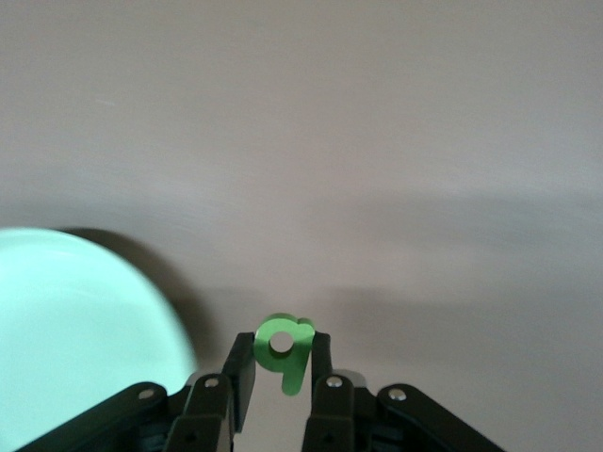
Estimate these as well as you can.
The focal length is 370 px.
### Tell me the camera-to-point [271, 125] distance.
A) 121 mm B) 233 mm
B

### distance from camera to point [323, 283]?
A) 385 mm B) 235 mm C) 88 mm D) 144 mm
B

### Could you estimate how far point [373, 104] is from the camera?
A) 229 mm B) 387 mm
A

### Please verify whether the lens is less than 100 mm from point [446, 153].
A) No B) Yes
A

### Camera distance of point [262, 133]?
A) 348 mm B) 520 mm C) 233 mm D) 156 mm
C

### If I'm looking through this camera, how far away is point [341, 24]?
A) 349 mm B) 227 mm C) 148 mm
B

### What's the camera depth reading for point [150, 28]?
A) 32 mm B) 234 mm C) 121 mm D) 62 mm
B

